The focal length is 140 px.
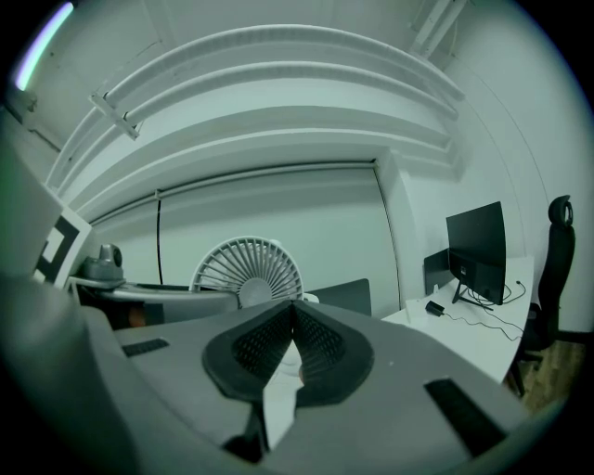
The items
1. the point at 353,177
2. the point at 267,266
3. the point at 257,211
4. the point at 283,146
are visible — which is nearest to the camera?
the point at 267,266

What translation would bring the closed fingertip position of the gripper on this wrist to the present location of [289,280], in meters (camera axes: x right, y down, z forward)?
(-0.004, 0.007, 0.067)

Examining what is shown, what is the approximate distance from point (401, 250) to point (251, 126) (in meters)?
1.283

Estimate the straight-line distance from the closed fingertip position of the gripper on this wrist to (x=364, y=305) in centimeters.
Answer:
62.4

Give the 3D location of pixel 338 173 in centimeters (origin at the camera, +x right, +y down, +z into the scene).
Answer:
(29.5, -44.0, 94.0)

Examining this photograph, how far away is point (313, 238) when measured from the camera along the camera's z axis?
0.851 meters

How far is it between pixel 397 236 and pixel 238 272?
1.042 metres

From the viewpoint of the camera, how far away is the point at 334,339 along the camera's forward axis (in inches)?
2.43

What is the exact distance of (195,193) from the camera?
0.835 metres

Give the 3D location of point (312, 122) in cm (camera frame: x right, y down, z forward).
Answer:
(9.8, -72.9, 77.3)

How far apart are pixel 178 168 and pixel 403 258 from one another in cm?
158.0

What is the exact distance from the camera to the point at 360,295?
57.3 cm

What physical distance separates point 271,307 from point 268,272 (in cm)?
7.6

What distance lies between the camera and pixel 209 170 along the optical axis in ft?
2.570

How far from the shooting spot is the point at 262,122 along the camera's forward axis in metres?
0.731

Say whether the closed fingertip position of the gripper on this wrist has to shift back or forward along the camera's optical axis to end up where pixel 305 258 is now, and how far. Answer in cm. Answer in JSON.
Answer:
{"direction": "forward", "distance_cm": 72.3}

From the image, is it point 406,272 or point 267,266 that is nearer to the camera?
point 267,266

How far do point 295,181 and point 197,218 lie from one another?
2.310 feet

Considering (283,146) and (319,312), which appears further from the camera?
(283,146)

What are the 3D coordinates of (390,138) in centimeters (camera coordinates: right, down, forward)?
(68.7, -70.7, 80.4)

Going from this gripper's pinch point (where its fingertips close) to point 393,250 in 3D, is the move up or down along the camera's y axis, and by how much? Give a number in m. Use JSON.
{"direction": "down", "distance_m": 0.062}

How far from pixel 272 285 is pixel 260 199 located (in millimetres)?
777

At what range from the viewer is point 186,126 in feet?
1.934

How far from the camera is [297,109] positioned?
2.224 feet

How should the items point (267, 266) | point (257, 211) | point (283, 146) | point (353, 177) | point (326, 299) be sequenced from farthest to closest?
1. point (353, 177)
2. point (257, 211)
3. point (283, 146)
4. point (326, 299)
5. point (267, 266)

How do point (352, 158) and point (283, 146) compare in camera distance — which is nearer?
point (283, 146)

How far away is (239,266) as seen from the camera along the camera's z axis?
15.3cm
